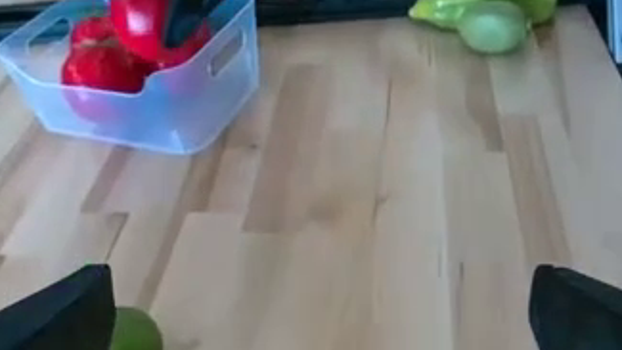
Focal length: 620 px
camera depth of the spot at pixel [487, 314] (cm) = 34.4
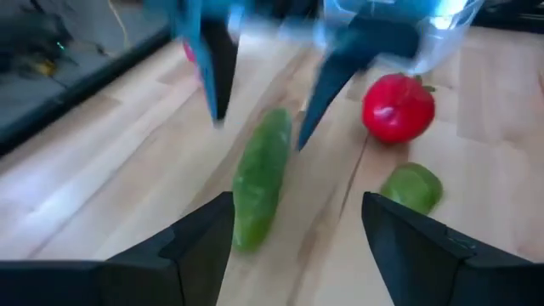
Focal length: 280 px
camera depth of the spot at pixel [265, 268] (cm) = 21.4
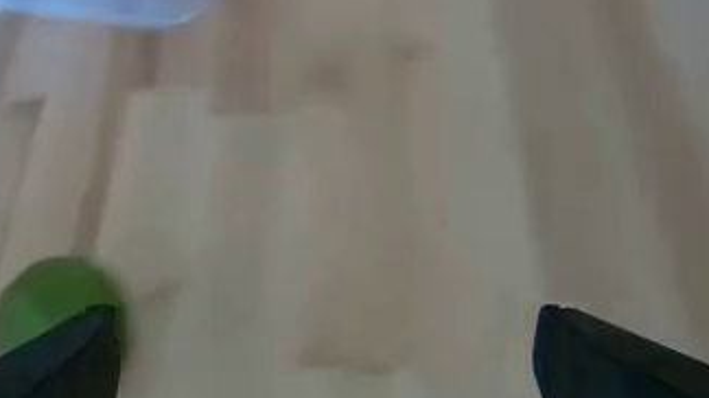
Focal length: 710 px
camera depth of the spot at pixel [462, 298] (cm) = 27.0
